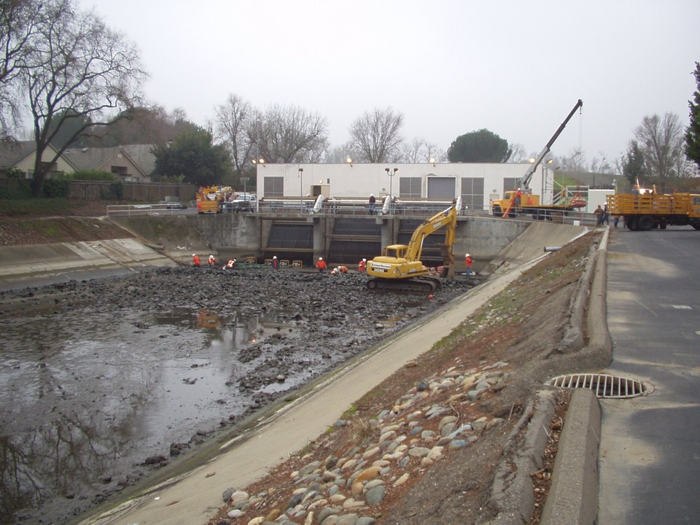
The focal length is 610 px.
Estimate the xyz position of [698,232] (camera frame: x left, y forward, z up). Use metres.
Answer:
(-18.94, 33.06, 1.64)

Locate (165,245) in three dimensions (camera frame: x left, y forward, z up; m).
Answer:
(13.46, 44.53, 1.25)

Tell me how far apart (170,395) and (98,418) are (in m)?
1.99

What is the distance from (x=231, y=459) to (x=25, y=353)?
12.2 metres

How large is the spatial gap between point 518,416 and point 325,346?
43.5 ft

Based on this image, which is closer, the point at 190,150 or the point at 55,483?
the point at 55,483

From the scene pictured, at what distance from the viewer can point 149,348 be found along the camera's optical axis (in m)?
19.6

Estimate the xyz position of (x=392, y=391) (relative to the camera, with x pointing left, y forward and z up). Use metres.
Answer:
(-0.78, 11.12, -2.35)

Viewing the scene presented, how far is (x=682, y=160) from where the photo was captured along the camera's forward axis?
254 ft

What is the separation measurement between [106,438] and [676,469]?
1052cm

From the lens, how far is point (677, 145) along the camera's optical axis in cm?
7869

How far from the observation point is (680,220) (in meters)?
34.1

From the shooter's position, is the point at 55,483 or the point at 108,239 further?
the point at 108,239

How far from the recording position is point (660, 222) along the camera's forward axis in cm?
3472

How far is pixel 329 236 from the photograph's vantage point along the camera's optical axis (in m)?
46.1

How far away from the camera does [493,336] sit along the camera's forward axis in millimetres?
13297

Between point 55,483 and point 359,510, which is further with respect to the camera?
point 55,483

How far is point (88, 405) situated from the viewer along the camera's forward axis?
1418 cm

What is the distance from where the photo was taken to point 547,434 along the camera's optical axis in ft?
19.6

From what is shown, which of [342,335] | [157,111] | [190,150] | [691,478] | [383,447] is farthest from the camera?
[190,150]

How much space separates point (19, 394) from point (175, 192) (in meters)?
52.4

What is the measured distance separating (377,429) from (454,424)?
1.58m

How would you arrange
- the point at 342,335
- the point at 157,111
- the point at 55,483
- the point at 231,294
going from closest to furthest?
the point at 55,483 → the point at 342,335 → the point at 231,294 → the point at 157,111
